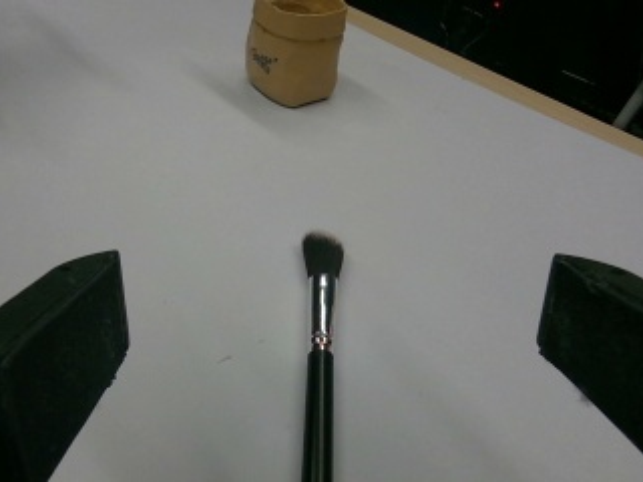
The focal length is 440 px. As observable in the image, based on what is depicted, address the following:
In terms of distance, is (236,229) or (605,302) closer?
(605,302)

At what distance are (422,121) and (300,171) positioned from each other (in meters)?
0.138

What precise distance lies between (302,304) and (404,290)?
0.190ft

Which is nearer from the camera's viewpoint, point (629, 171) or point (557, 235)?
point (557, 235)

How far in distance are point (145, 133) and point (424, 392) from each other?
0.843 feet

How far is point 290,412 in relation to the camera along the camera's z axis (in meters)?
0.184

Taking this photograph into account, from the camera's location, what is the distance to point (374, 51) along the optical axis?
48.5cm

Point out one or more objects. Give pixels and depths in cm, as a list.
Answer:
- brush (318, 342): 20.0 cm

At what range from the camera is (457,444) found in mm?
185

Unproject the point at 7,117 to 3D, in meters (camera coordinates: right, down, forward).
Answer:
(-0.233, -0.092, 0.307)

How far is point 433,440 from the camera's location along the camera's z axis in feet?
0.607

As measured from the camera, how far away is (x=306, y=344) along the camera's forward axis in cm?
20.9

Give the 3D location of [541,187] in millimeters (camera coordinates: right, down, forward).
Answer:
(162, -39, 332)

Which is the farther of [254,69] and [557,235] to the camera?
[254,69]

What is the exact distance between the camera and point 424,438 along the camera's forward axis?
18.5 cm

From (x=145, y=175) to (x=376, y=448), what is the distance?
214 mm

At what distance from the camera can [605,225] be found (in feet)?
1.012

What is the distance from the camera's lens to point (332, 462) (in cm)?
16.8
